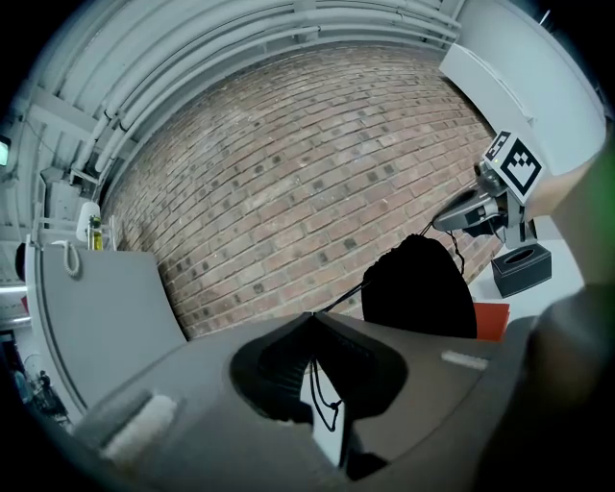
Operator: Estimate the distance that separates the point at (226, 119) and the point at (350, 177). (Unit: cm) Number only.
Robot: 68.9
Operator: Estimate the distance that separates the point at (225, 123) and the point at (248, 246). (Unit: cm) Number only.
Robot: 64.1
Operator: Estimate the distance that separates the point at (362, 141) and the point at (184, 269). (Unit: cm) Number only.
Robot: 92.6
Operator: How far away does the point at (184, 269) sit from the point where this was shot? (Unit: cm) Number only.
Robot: 52.4
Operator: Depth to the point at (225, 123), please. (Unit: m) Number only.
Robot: 0.537
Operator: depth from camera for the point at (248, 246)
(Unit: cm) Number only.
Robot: 50.4
